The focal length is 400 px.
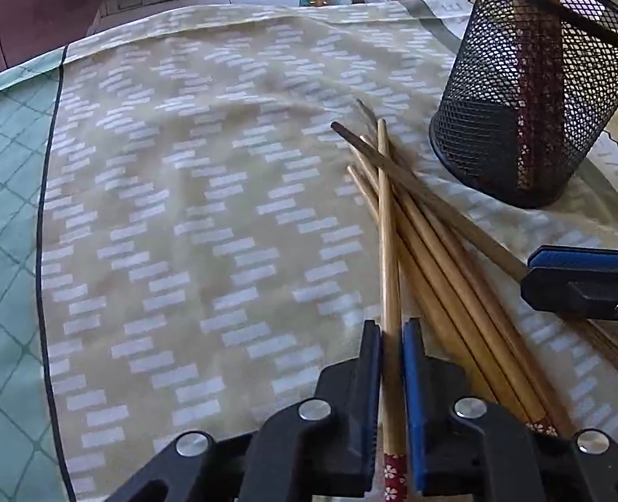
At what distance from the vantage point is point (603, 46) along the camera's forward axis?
94mm

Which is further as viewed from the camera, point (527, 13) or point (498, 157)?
point (498, 157)

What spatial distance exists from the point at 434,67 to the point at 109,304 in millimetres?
229

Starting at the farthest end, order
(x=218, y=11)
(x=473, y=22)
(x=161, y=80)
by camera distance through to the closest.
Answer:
(x=218, y=11), (x=161, y=80), (x=473, y=22)

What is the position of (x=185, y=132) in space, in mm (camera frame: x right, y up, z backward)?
(-61, 55, -181)

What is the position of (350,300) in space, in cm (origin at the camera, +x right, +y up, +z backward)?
(1.4, -1.7, -13.8)

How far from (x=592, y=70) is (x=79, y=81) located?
0.269m

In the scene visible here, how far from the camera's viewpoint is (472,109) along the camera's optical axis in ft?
0.501

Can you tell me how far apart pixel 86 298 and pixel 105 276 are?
0.012 meters

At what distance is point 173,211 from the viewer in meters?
0.156

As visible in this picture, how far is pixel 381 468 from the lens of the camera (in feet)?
0.351

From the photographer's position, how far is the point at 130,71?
20.6 centimetres

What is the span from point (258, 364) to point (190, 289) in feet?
0.121

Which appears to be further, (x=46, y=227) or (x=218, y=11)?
(x=218, y=11)

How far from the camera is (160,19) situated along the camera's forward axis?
9.07 inches

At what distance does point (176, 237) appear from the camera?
0.489ft

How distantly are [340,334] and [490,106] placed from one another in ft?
0.357

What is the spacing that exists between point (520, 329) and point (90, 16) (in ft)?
7.402

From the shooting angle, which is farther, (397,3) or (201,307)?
(397,3)

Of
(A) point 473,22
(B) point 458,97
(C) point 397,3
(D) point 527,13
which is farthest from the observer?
(C) point 397,3

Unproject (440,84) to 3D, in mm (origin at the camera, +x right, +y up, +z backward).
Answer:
(78, 102, -219)

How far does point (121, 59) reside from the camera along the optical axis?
0.210 metres

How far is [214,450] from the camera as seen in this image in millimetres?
71
